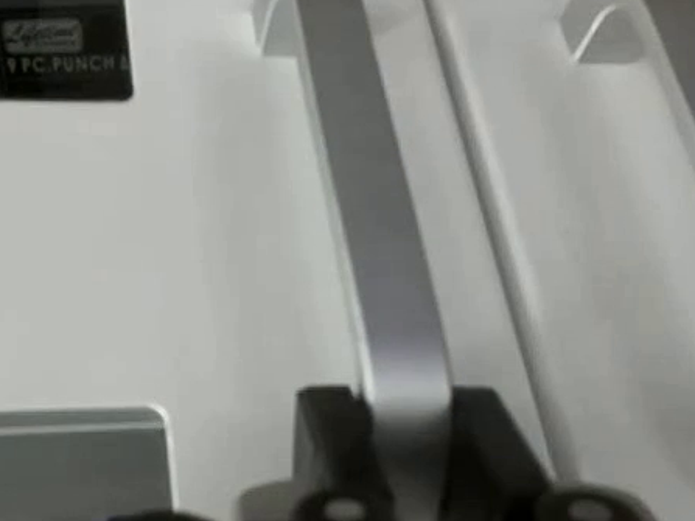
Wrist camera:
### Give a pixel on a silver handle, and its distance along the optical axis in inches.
<356, 145>, 7.7 inches

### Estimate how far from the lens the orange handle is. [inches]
This image doesn't seem to have an orange handle in it.

